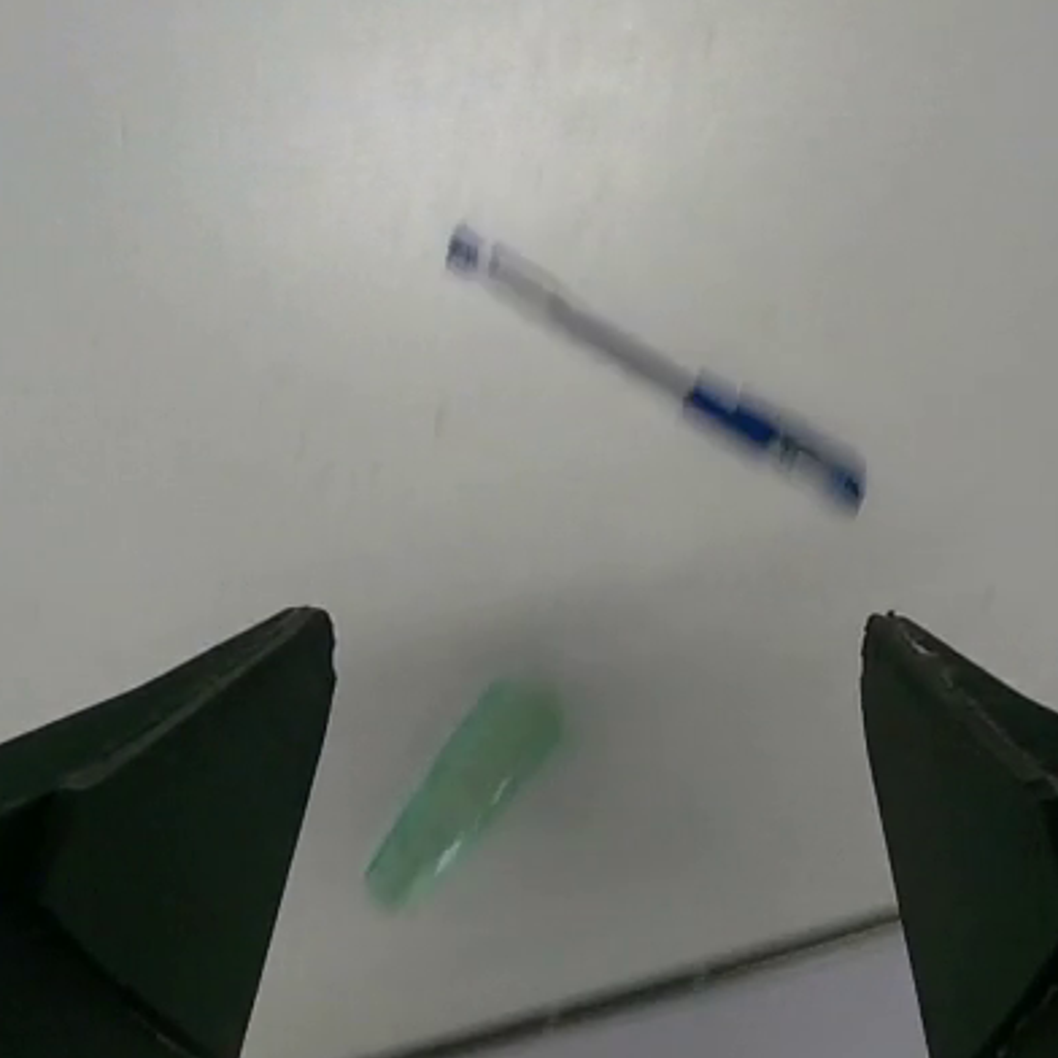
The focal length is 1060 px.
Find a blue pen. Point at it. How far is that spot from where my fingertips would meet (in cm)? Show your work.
Where the fingertips would meet: at (591, 634), depth ≈ 14.9 cm
Blue pen: at (732, 411), depth ≈ 33.7 cm
Forward = object depth - fingertip depth = 33.7 - 14.9 = 18.8 cm
Right of the fingertips ≈ 3.8 cm
Down from the fingertips ≈ -4.9 cm
Straight-line distance = √(forward² + right² + down²) = √(18.8² + 3.8² + (-4.9)²) = 19.8 cm
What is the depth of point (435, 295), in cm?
32.3
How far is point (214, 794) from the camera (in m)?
0.108
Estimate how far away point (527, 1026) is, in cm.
36.0
